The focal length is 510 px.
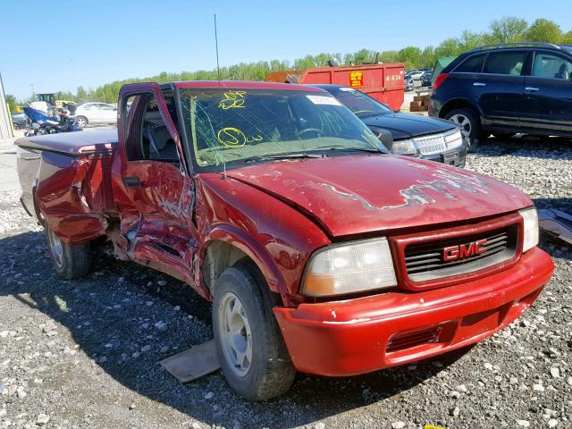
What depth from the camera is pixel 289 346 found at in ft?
7.64

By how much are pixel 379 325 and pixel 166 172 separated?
1924 millimetres

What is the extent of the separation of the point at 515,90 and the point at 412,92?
28765 millimetres

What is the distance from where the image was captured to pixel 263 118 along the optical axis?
353 cm

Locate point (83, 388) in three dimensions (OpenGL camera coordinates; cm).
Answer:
(-121, -104, -304)

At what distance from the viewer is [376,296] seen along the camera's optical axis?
229 centimetres

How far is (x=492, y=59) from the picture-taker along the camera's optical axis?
9.66 meters

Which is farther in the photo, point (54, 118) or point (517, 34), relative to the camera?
point (517, 34)

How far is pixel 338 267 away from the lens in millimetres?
2242

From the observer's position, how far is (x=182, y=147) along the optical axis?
3242 millimetres

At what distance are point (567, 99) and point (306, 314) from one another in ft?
27.0

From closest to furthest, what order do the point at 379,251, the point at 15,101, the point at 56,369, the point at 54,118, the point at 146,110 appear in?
the point at 379,251
the point at 56,369
the point at 146,110
the point at 54,118
the point at 15,101

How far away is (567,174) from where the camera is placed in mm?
7637

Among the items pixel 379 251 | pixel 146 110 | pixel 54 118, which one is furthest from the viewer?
pixel 54 118

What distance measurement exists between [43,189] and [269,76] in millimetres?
11754

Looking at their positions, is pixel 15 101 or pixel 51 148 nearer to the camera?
pixel 51 148

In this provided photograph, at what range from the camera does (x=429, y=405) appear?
2674mm

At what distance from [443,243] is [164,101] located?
7.03 feet

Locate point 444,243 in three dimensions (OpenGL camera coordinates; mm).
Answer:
(750, -137, -2396)

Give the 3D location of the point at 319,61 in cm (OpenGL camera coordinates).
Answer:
(435, 1991, -6581)

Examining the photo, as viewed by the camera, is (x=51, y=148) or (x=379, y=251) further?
(x=51, y=148)

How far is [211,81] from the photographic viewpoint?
12.0 ft

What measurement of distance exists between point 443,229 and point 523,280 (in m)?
0.57
